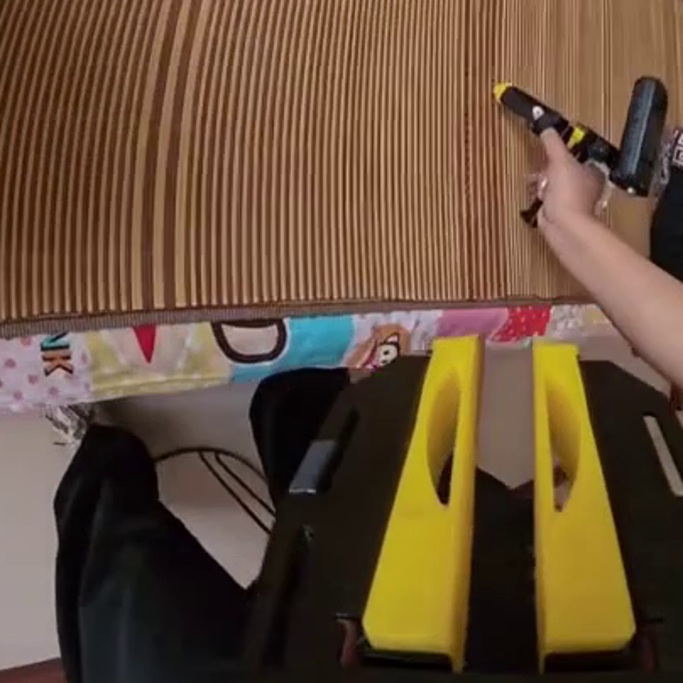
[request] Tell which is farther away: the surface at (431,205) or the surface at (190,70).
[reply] The surface at (431,205).
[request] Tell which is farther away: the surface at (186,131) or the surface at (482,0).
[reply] The surface at (482,0).
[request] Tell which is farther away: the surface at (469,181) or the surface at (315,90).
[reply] The surface at (469,181).
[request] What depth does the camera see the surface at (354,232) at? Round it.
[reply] 50 cm.
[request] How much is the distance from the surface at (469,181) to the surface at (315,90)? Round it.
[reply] 23 cm.
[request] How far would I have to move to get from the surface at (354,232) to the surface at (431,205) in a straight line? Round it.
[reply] 11 cm.
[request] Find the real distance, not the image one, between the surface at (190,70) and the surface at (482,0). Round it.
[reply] 42 cm.
